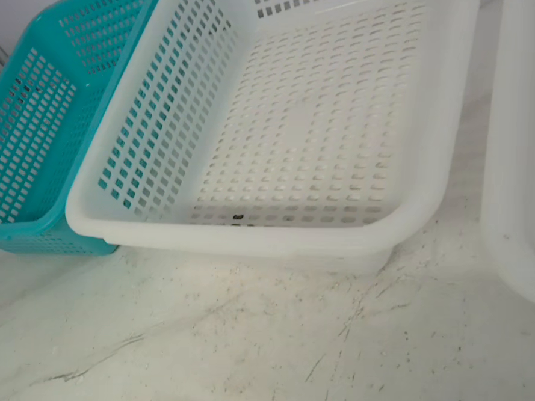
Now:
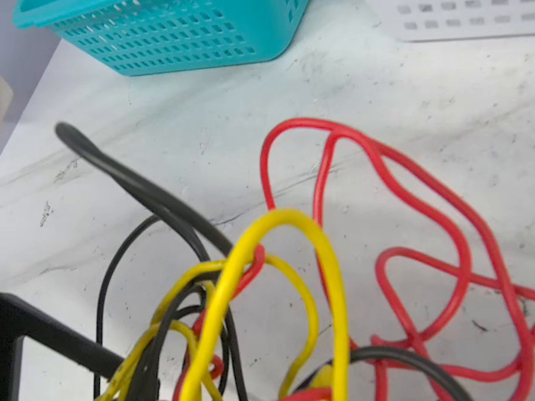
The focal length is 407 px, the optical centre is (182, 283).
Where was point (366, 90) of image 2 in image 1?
[158, 283]
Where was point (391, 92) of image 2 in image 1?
[171, 285]
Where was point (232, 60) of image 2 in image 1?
[83, 253]
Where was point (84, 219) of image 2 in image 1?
out of view
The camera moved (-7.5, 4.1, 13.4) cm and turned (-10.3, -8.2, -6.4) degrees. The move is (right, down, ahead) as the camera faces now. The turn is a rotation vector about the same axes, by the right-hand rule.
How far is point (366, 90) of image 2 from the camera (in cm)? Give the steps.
In image 1: (158, 283)
Lens distortion: small, but non-square pixels can throw off triangulation
Depth: about 24.6 cm
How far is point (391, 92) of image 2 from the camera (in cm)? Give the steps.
In image 1: (171, 285)
Lens distortion: small, but non-square pixels can throw off triangulation
Depth: about 23.7 cm
